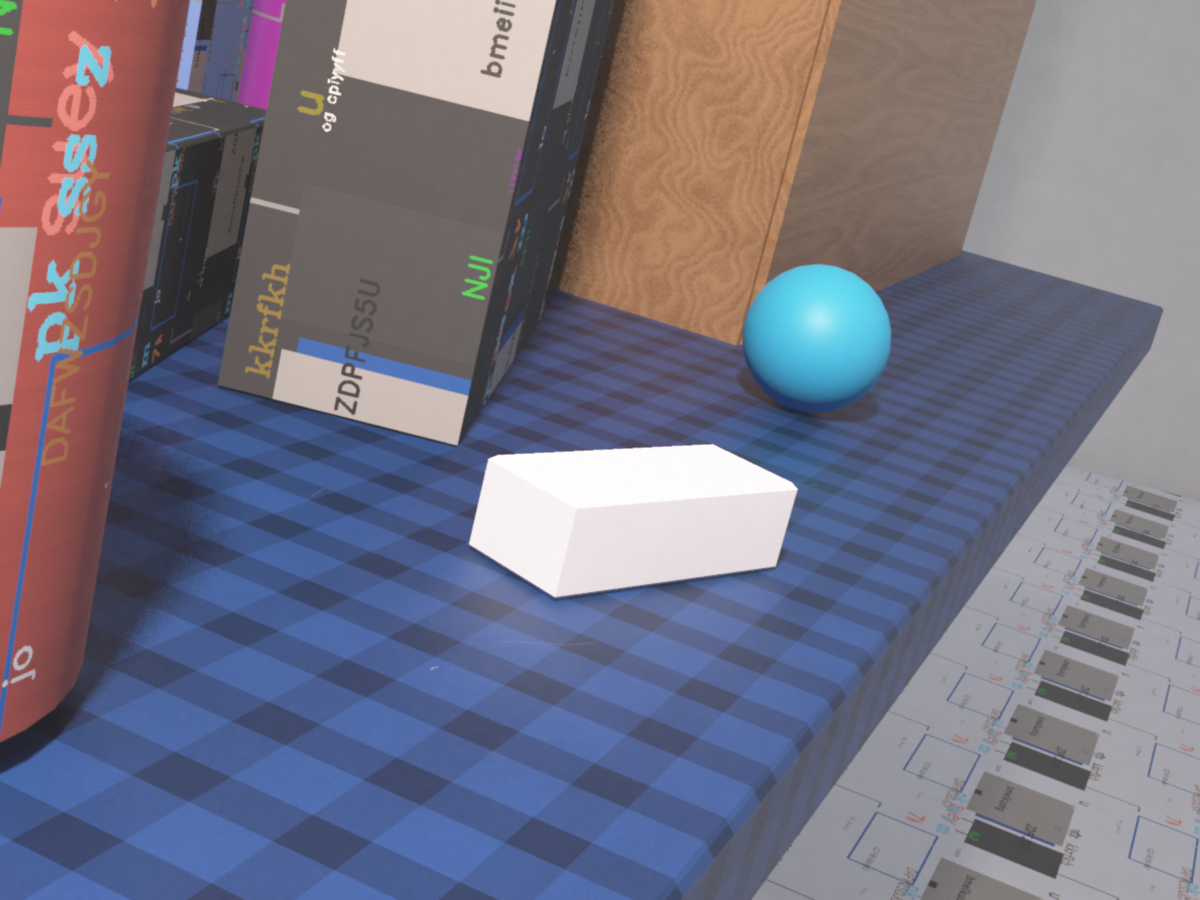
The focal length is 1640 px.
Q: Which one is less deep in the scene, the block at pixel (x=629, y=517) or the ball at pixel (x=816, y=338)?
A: block
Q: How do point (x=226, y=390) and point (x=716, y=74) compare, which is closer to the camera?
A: point (x=226, y=390)
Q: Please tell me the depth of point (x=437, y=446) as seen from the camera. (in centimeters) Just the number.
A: 38.9
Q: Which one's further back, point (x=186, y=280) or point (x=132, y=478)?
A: point (x=186, y=280)
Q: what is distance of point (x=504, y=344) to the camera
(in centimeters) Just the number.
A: 44.6
